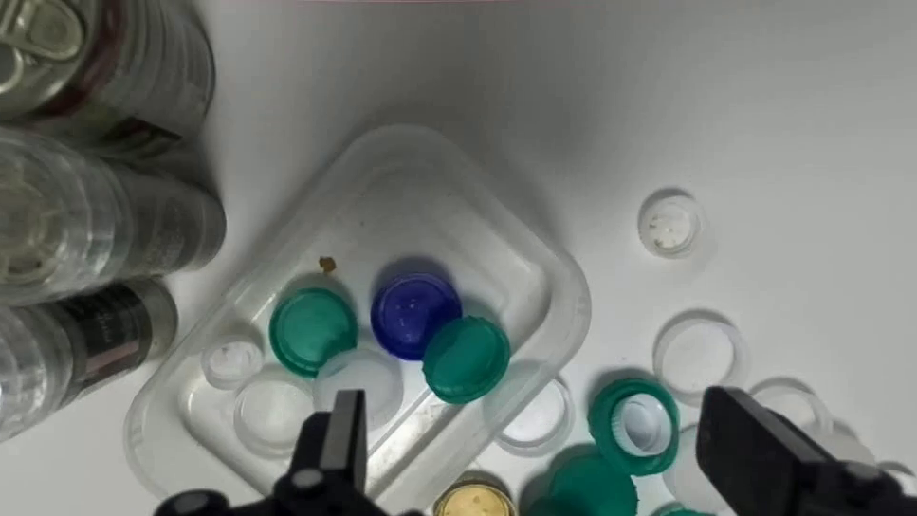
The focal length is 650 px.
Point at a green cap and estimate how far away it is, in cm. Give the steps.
Location: (467, 359)
Edge pixels: (436, 395), (494, 325)
Size in the image = √((494 - 436)² + (395 - 325)²) = 91 px
Physical size ≈ 3.8 cm
Distance from the camera = focal length × physical size / size in the image = 650 × 3.8 / 91 = 27.1 cm
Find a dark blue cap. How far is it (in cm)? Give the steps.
Location: (415, 304)
Edge pixels: (381, 344), (443, 279)
Size in the image = √((443 - 381)² + (344 - 279)²) = 90 px
Physical size ≈ 4.0 cm
Distance from the camera = focal length × physical size / size in the image = 650 × 4.0 / 90 = 28.9 cm
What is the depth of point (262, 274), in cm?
29.6
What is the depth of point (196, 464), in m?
0.31
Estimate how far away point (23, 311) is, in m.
0.19
